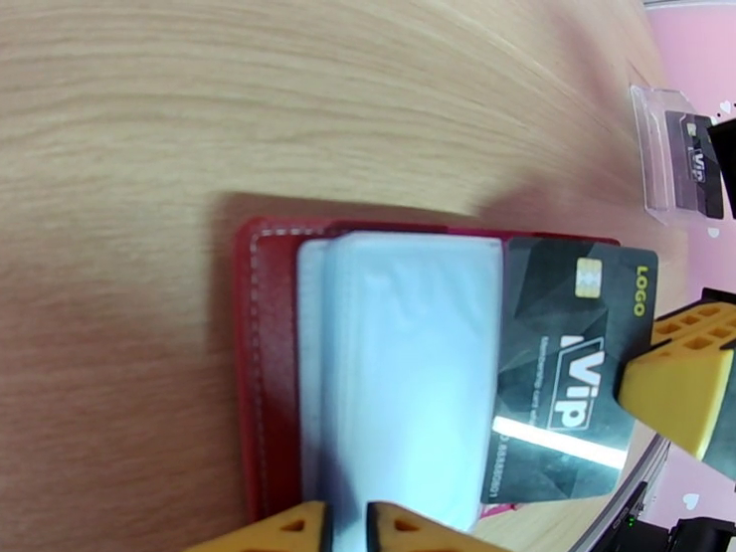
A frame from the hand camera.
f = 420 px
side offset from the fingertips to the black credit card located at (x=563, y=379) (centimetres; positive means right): 6
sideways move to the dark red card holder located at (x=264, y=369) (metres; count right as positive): -0.02
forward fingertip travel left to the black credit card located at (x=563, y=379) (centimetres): 3
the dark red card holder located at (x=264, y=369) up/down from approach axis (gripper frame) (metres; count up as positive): 0.04
